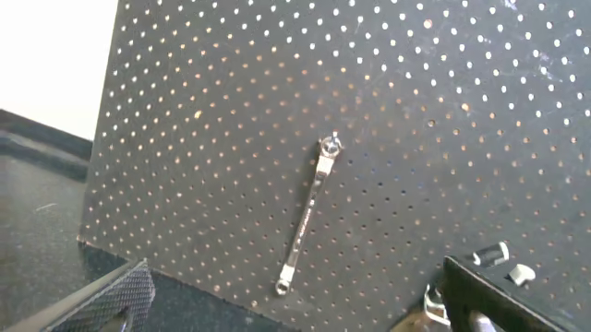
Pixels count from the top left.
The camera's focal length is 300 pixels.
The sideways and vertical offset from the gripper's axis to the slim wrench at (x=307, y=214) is 0.006m to the right and 0.127m down.
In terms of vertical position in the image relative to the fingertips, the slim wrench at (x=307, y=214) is further up.
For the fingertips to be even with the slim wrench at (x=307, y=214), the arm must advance 0.212m.
